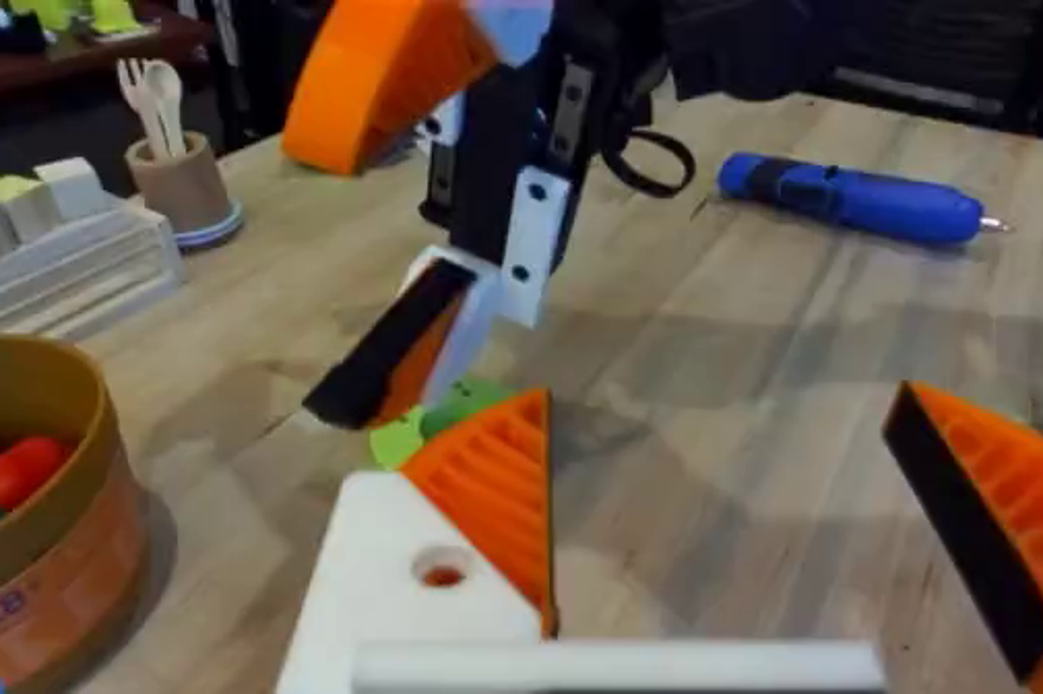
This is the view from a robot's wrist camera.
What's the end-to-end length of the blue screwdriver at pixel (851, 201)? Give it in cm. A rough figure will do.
Best guess, 23 centimeters.
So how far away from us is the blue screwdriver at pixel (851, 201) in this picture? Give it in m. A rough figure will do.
0.60 meters from the camera.
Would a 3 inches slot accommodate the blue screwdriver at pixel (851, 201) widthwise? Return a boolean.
True
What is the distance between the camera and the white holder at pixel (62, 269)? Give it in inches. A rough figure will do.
19 inches or so.
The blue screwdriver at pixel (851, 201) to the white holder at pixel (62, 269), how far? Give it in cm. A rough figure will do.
Around 57 centimeters.
